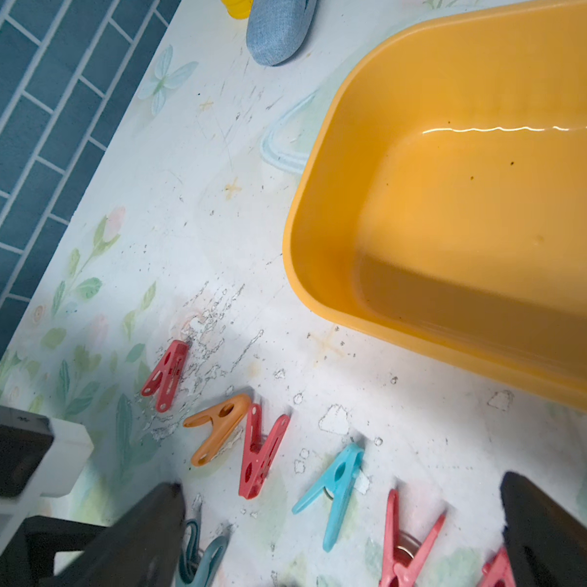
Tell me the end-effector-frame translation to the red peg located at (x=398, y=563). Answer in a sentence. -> 3.3 centimeters right, 10.0 centimeters down and 3.5 centimeters forward to get there.
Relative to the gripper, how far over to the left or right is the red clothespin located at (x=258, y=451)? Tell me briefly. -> 5.3 centimeters left or so.
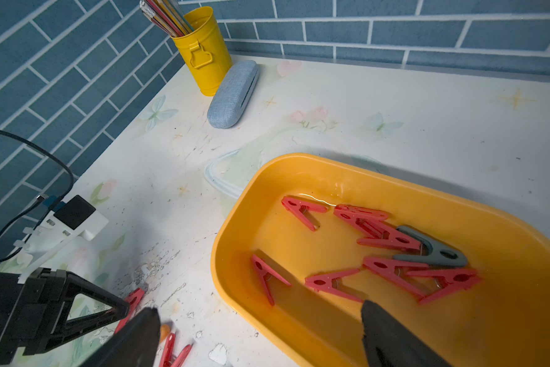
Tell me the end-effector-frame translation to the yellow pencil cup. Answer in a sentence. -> 9.7 centimeters left, 14.0 centimeters up and 38.9 centimeters forward to get there.
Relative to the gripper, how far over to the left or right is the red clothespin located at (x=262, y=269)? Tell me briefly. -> 0.9 centimeters right or so.
